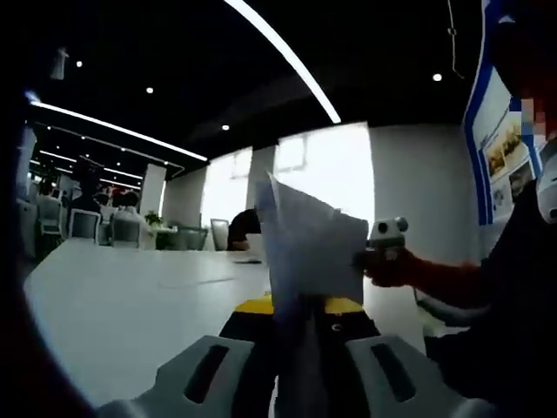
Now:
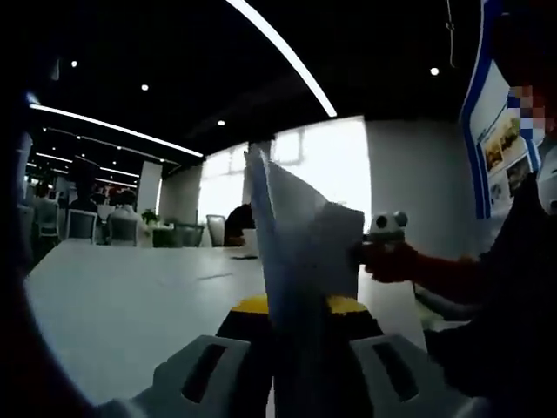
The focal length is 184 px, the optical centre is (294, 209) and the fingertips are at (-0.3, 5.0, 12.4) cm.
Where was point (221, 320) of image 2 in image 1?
[224, 320]
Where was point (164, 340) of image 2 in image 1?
[166, 341]
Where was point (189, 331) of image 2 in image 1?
[192, 332]
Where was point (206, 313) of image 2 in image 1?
[209, 315]
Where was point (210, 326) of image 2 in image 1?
[212, 327]
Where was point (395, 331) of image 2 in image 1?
[393, 332]
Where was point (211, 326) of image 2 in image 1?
[213, 327]
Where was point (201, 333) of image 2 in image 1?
[204, 333]
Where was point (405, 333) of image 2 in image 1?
[403, 335]
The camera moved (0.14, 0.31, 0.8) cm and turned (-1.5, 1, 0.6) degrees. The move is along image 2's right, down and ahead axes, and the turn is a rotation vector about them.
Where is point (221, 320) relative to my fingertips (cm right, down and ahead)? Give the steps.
Match in image 1: (224, 320)
Lens distortion: too large to triangulate
Estimated depth ≈ 26.7 cm
Right of the camera ≈ -13.0 cm
Down from the camera ≈ 19.8 cm
Offset = (right, down, depth) - fingertips = (-13.0, 19.8, 26.7) - (-0.3, 5.0, 12.4) = (-12.7, 14.8, 14.3) cm
Would the fingertips close on that exact spot? no
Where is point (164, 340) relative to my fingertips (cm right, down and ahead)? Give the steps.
Match in image 1: (166, 341)
Lens distortion: too large to triangulate
Estimated depth ≈ 15.5 cm
Right of the camera ≈ -18.1 cm
Down from the camera ≈ 18.3 cm
Offset = (right, down, depth) - fingertips = (-18.1, 18.3, 15.5) - (-0.3, 5.0, 12.4) = (-17.8, 13.3, 3.1) cm
Would the fingertips close on that exact spot? no
